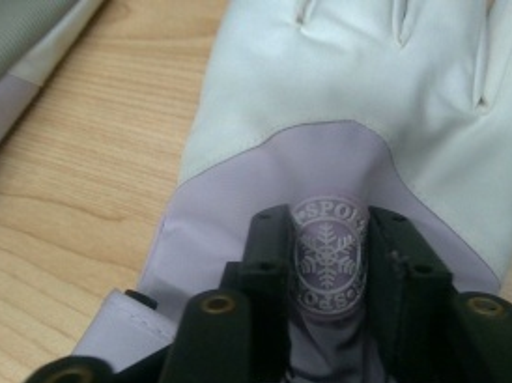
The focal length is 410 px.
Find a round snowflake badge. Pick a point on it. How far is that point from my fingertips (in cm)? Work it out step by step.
Where the fingertips would meet: at (319, 247), depth: about 11.2 cm
Round snowflake badge: at (329, 217), depth: about 9.7 cm
Ahead = object depth - fingertip depth = 9.7 - 11.2 = -1.5 cm
Right of the fingertips: about 0.1 cm
Down from the fingertips: about -0.8 cm
Distance = sqrt(ahead^2 + right^2 + down^2) = sqrt((-1.5)^2 + 0.1^2 + (-0.8)^2) = 1.7 cm
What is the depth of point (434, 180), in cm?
12.5
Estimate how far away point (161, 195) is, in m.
0.151
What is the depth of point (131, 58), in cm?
17.7
